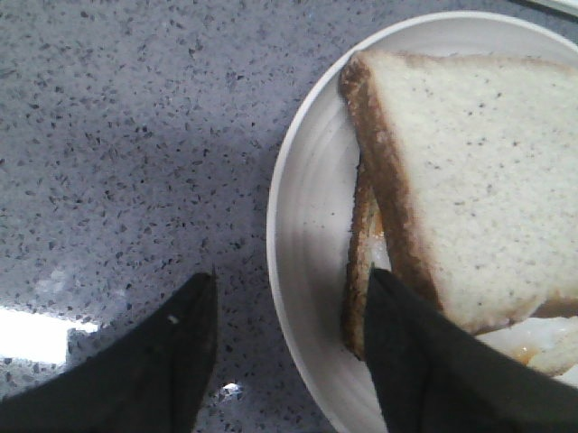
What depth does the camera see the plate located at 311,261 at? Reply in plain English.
The camera is 18.4 centimeters from the plate located at 311,261.
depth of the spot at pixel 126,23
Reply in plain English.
Estimated at 18.6 centimeters.
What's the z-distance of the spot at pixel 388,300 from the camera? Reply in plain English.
About 9.9 centimeters.
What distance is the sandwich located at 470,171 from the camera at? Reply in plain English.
The depth is 15.7 centimeters.
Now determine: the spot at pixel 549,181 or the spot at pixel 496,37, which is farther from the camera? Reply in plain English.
My answer is the spot at pixel 496,37.
